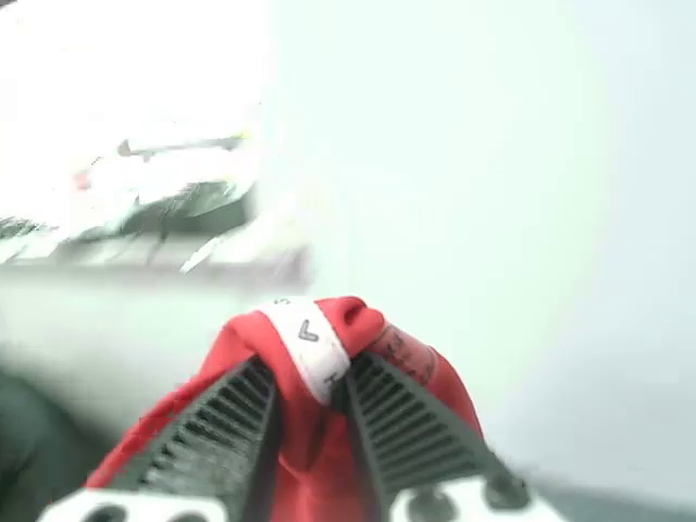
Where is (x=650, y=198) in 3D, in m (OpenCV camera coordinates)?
(0.274, -0.057, 0.443)

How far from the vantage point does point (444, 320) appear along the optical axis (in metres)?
0.56

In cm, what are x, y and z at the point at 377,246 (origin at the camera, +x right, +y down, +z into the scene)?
(3.7, -1.8, 56.0)

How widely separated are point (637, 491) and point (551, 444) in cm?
9.2

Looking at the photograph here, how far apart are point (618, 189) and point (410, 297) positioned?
0.23 metres

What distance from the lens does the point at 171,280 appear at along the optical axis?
71.3cm

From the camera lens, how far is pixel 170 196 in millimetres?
675

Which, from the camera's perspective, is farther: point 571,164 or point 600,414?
point 600,414

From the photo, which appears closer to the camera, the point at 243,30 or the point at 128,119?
the point at 243,30

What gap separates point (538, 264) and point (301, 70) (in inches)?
12.99

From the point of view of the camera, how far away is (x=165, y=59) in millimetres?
627

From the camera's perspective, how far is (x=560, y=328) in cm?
50.9

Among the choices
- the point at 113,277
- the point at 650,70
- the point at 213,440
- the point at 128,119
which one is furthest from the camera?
the point at 113,277

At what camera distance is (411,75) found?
49.5 cm

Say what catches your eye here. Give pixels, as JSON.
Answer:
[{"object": "red shirt", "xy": [325, 434]}]

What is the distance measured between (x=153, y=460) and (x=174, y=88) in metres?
0.63

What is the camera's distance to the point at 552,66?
44.0 centimetres

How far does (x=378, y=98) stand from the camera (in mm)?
515
